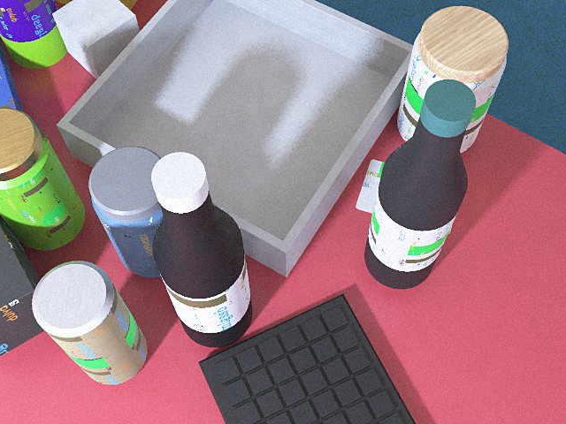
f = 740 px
Q: What's the extra depth of the cube at pixel (95, 31) beyond the jar at pixel (128, 205) (cm)? Digits only.
A: 15.7
Q: Please tell me the depth of pixel (364, 245) as seen from the camera. In cm, please. Digits only.
A: 64.1
Q: Estimate the true distance between the jar at pixel (128, 205) and the cube at pixel (95, 31). In cm, please. Digits only.
A: 23.4
Q: Estimate how far from the lens the bottle at pixel (421, 190) is. In cm, please. Digits only.
A: 48.4
Q: How far is pixel (387, 64) from where the picture was taken (cm)? Digits only.
A: 70.4
Q: Pixel (119, 280) further away than pixel (85, 288)? Return a boolean.
A: true
Q: Work out how far pixel (386, 28) is from the camera's viewpoint. In cm, please. Digits only.
A: 124.5
Q: Is it more than 30 cm from the camera to pixel (4, 71)? Return a boolean.
A: true
